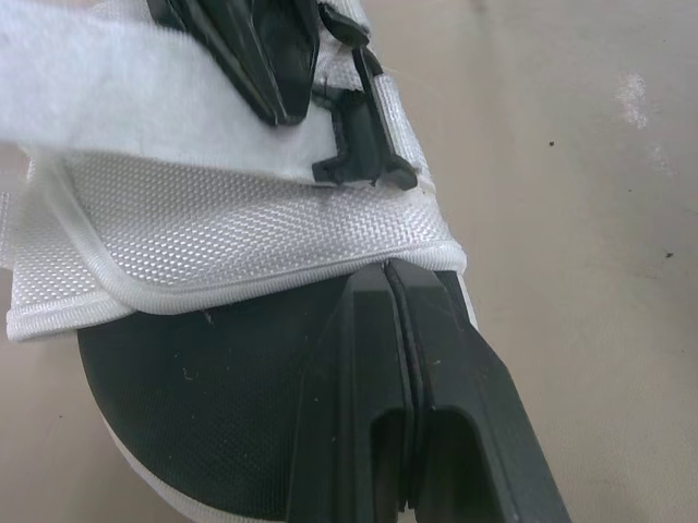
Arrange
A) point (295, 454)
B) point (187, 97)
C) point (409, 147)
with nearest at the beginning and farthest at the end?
1. point (295, 454)
2. point (187, 97)
3. point (409, 147)

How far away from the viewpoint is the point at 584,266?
150 mm

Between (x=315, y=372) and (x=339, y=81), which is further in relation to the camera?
(x=339, y=81)

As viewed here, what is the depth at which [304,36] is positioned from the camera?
85mm

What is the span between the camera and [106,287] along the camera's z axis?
9.1 centimetres

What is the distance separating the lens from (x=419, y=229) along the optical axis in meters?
0.101

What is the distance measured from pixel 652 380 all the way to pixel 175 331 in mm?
138

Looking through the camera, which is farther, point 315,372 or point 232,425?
point 232,425

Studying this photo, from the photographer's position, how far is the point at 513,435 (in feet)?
0.182

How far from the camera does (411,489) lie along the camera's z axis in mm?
62

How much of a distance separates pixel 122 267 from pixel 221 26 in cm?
5.3

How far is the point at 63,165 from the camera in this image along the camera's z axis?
9.7 centimetres

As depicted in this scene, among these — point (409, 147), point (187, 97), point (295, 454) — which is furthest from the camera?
point (409, 147)

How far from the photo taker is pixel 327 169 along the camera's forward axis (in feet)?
0.313

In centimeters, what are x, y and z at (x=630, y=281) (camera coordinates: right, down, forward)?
(9.7, 0.7, 14.6)

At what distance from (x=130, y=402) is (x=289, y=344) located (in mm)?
37

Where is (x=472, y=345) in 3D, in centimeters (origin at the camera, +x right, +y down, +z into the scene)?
(1.9, 1.3, 6.5)

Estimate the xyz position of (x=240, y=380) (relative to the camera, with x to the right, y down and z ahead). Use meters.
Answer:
(-0.023, 0.025, 0.090)

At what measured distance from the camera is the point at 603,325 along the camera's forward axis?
0.140m

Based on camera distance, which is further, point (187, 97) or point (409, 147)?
point (409, 147)

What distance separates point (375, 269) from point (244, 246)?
0.029 metres

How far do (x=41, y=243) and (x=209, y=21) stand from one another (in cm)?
6.4

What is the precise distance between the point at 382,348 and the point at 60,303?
0.243 ft
